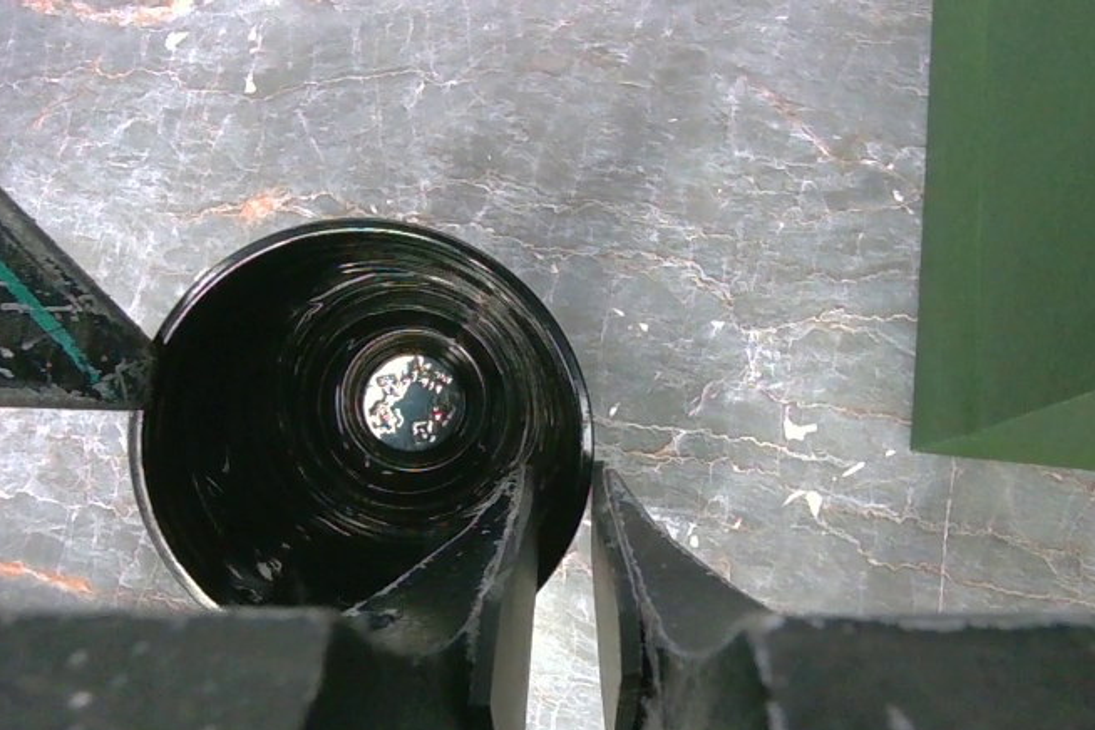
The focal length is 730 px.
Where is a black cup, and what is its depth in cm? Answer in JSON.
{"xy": [369, 384], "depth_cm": 17.5}
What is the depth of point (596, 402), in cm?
26.2
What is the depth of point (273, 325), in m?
0.153
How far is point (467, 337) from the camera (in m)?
0.169
